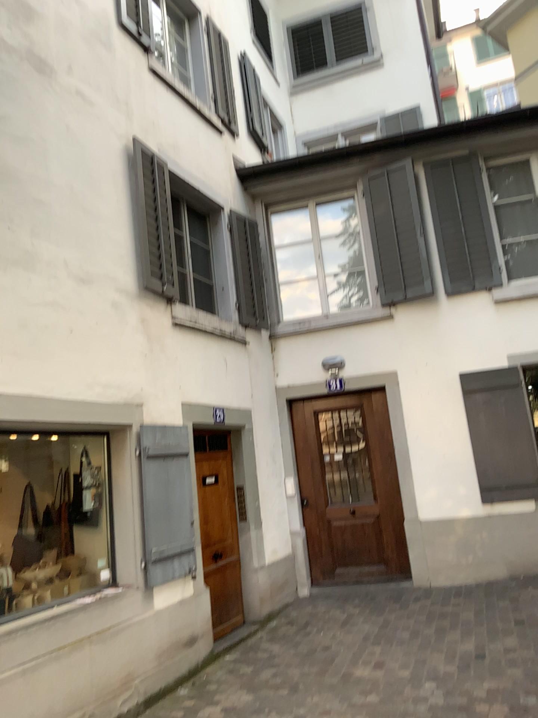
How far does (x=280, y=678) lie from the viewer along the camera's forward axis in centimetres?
431

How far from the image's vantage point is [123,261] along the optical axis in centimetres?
492

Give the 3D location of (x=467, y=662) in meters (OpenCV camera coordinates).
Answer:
(1.36, 2.09, 4.11)

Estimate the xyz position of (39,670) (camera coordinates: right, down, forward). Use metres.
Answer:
(-1.33, 1.81, 3.45)

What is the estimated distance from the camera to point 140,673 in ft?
13.9

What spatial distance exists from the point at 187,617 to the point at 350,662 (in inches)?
52.6

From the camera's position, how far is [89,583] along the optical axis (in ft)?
14.1

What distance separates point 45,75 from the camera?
4371 mm

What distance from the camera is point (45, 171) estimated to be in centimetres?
425

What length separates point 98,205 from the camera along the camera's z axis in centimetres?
475

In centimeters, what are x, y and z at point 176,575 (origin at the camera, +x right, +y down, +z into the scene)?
(-75, 174, 477)

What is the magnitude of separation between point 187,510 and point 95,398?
4.25 ft

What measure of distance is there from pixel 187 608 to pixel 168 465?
3.87 ft

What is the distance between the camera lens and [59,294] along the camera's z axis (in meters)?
4.16

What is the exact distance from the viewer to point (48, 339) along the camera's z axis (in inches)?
157
